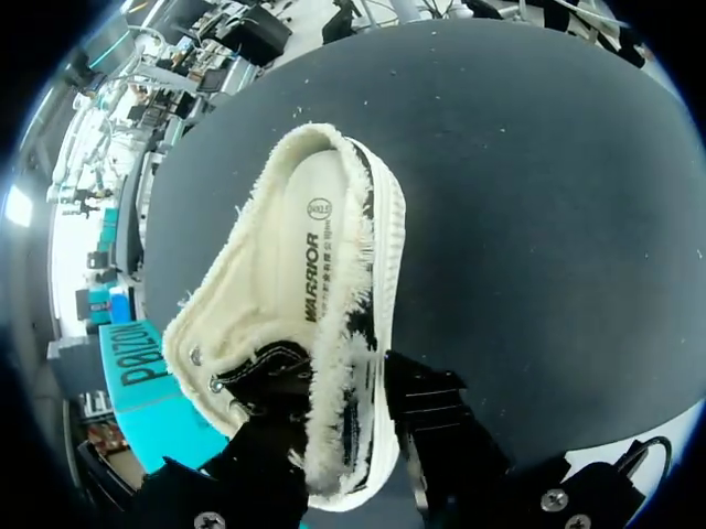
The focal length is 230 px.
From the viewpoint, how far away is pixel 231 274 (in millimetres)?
108

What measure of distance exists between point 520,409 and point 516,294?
74 mm

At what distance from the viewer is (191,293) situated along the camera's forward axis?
0.825 feet

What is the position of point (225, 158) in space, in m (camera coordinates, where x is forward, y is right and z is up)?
(0.216, -0.155, 0.131)

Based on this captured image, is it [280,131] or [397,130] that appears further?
[280,131]

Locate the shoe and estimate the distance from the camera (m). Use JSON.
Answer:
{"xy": [298, 276], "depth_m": 0.120}

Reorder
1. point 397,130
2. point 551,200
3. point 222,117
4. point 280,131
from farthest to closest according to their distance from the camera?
point 222,117
point 280,131
point 397,130
point 551,200

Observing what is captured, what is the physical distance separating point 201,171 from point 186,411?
1.067ft

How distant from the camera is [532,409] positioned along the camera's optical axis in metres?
0.094

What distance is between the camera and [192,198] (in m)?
0.253

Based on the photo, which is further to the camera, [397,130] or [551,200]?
[397,130]

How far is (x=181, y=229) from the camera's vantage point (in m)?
0.269

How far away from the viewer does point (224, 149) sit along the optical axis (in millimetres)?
219

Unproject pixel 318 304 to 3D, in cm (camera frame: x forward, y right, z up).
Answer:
(11.8, -2.1, -1.7)

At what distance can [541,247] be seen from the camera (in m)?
0.097

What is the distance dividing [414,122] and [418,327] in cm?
12.8

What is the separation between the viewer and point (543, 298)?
3.79 inches

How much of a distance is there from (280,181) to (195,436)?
346 millimetres
